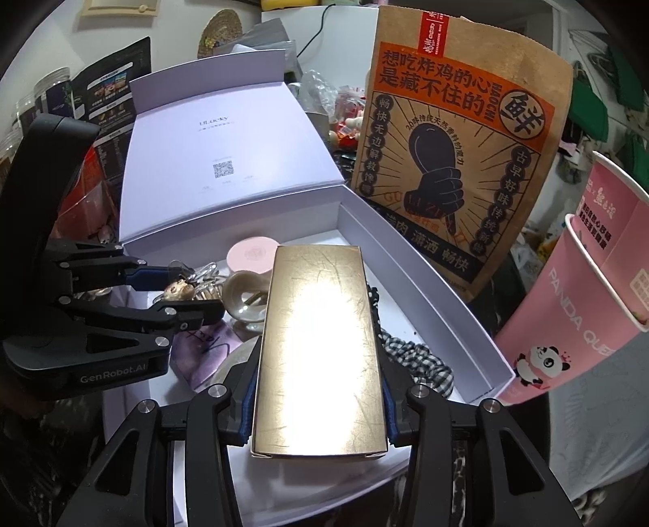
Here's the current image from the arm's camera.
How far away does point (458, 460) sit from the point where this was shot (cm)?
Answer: 11.7 centimetres
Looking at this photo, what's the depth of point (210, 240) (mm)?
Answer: 214 millimetres
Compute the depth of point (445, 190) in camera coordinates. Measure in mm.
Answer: 171 millimetres
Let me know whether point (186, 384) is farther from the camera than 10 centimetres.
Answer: Yes
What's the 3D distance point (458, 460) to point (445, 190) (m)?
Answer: 0.201 metres
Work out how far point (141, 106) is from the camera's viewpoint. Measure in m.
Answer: 0.218 metres
